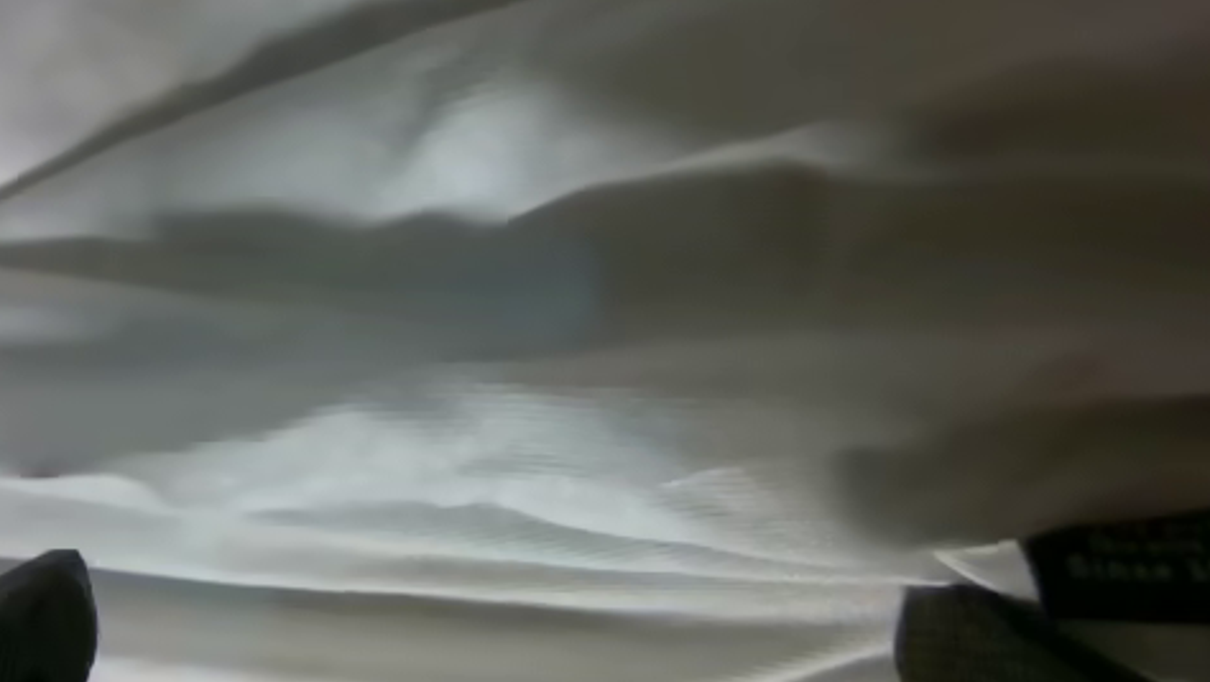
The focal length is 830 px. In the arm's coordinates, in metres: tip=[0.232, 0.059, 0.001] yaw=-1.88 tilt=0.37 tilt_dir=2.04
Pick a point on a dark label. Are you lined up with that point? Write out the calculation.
Dark label: at (1172, 560)
Going straight down, the gripper lands at: (538, 501)
Error right in the image: about 0.068 m
Error up in the image: about 0.012 m, after correcting for the viewing angle (in raw pixels, the point is below the landing spot)
Image right, in the arm's axes = (cos(yaw), sin(yaw)) = (cos(-1.88), sin(-1.88)) = (-0.304, -0.953)
Image up, in the arm's axes = (-sin(yaw), cos(yaw)) = (0.953, -0.304)
Move = error right * image right + error up * image up = 0.068 * (-0.304, -0.953) + 0.012 * (0.953, -0.304) = (-0.009, -0.068) m
Target = tip + move = (0.232, 0.059) + (-0.009, -0.068) = (0.223, -0.009) m
Length of the move = sqrt((-0.009)^2 + (-0.068)^2) = 0.069 m
Lined up (within 0.02 m)? 0.069 >= 0.02, so no
